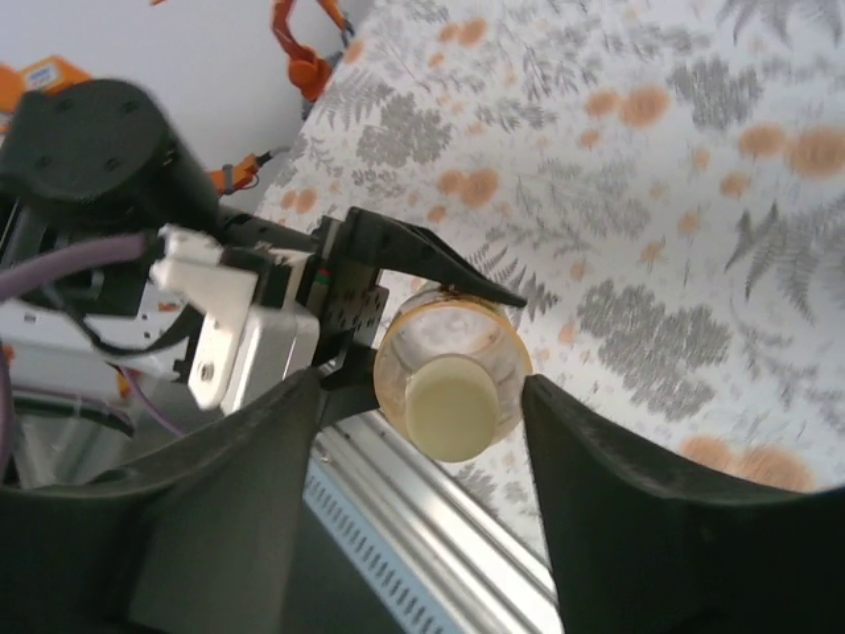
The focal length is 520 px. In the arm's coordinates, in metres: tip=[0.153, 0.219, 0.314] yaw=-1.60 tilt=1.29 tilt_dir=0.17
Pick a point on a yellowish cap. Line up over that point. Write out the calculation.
Yellowish cap: at (452, 411)
Spot straight below the gripper: (440, 388)
Gap right in the picture: about 0.001 m
Gap up in the picture: about -0.006 m
Picture right, in the arm's axes = (cos(yaw), sin(yaw)) = (cos(-1.60), sin(-1.60)) = (-0.029, -1.000)
Picture up, in the arm's axes = (-sin(yaw), cos(yaw)) = (1.000, -0.029)
Move = gap right * picture right + gap up * picture up = 0.001 * (-0.029, -1.000) + (-0.006) * (1.000, -0.029) = (-0.006, -0.001) m
Goal = tip + move = (0.153, 0.219) + (-0.006, -0.001) = (0.147, 0.218) m
Length of the move = sqrt((-0.006)^2 + (-0.001)^2) = 0.006 m
Lined up to begin with (within 0.02 m)? 0.006 < 0.02, so yes
